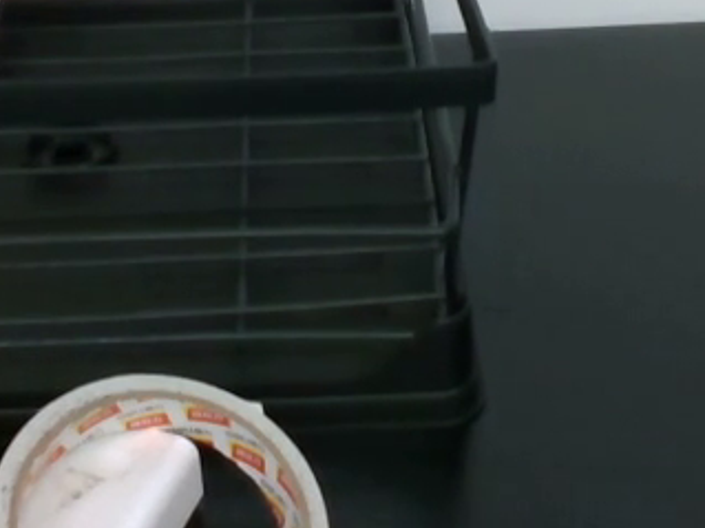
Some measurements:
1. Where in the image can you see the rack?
(241, 91)
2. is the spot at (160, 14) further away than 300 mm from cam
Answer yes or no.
Yes
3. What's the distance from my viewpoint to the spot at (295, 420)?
433 mm
